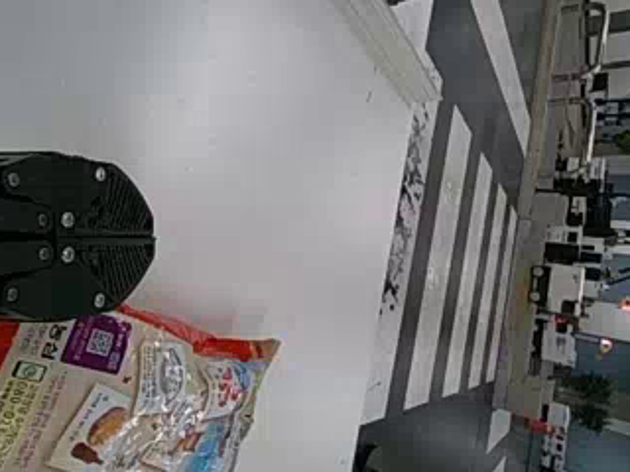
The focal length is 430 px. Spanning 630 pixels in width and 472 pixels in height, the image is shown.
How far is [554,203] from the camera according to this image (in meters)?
6.06

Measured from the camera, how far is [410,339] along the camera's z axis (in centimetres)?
293.3

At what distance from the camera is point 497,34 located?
4.10 metres

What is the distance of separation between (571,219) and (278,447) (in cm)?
897.9

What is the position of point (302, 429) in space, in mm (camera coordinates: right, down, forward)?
(-15, 210, 461)

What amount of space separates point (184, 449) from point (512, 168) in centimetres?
577.5

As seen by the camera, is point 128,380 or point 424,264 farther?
point 424,264

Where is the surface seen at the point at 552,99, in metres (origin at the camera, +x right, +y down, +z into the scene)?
(3.351, -1.945, 6.257)

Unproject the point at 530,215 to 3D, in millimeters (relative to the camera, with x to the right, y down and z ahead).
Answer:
(2988, -289, 6145)

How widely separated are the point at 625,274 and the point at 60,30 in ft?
42.80

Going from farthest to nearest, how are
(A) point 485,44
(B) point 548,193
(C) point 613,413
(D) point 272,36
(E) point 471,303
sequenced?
(C) point 613,413
(B) point 548,193
(E) point 471,303
(A) point 485,44
(D) point 272,36

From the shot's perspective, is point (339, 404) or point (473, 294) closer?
point (339, 404)

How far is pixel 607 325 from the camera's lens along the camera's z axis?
37.288 ft

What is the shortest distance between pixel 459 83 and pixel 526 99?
10.019 feet

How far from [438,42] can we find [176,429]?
10.066 ft

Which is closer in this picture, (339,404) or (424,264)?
(339,404)

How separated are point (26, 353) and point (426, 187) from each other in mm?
2888

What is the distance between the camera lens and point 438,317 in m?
3.43

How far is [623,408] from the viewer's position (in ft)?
36.44

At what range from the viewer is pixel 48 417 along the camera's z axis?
7.34 inches

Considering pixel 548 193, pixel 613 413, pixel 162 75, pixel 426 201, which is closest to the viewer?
pixel 162 75

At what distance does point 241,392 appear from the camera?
28.3cm

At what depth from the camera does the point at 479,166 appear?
4031mm
